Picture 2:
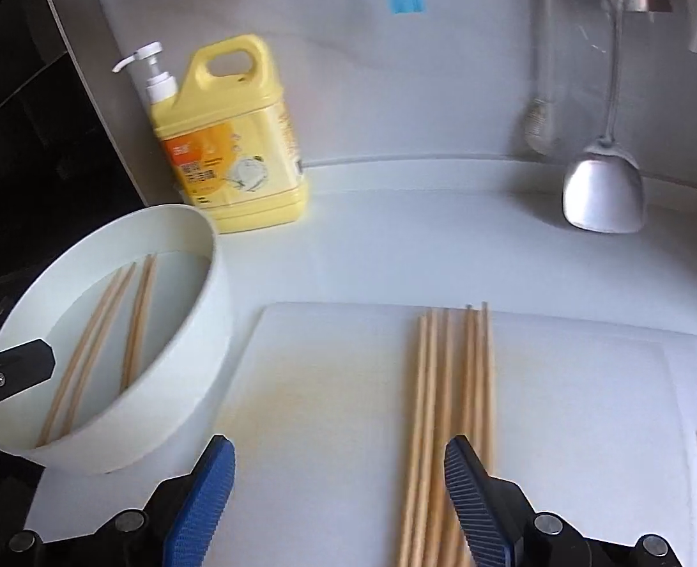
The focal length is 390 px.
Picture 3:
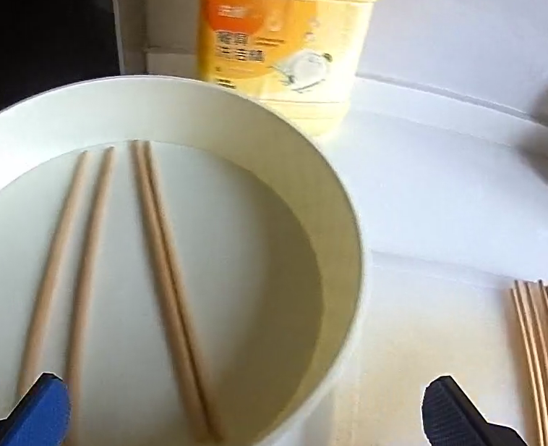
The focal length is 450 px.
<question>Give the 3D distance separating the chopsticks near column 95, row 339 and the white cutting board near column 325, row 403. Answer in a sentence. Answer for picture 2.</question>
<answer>From the chopsticks near column 95, row 339 to the white cutting board near column 325, row 403 it is 25.3 cm.</answer>
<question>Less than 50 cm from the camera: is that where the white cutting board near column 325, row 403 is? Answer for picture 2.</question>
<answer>yes</answer>
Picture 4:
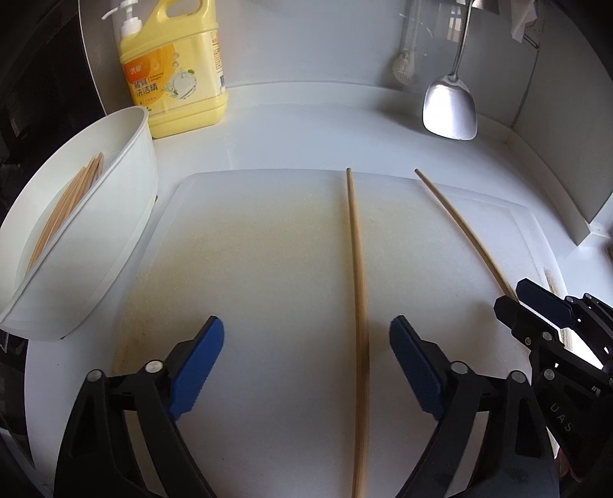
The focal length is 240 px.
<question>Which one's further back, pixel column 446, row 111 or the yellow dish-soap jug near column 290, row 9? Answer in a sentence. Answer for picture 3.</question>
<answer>In terms of distance to the camera, between pixel column 446, row 111 and the yellow dish-soap jug near column 290, row 9 the larger belongs to pixel column 446, row 111.</answer>
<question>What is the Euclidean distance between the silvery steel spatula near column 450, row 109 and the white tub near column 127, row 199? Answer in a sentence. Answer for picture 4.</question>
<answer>distance from the silvery steel spatula near column 450, row 109 to the white tub near column 127, row 199 is roughly 38.1 cm</answer>
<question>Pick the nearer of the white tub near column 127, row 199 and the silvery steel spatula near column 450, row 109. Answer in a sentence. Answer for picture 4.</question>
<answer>In the comparison between the white tub near column 127, row 199 and the silvery steel spatula near column 450, row 109, the closer to the camera is the white tub.</answer>
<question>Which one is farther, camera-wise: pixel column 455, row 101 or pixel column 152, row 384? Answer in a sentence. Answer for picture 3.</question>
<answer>Comparing pixel column 455, row 101 with pixel column 152, row 384, the object at greater depth is pixel column 455, row 101.</answer>
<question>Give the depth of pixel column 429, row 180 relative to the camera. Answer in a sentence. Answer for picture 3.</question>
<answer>The distance between the lens and pixel column 429, row 180 is 39.4 cm.</answer>
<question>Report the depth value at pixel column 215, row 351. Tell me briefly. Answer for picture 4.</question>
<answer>The depth of pixel column 215, row 351 is 9.8 cm.</answer>
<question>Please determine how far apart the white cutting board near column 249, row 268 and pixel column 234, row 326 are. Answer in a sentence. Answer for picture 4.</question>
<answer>The straight-line distance between the white cutting board near column 249, row 268 and pixel column 234, row 326 is 3.7 cm.</answer>
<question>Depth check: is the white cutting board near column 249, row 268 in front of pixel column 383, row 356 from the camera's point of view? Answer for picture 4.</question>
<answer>no</answer>
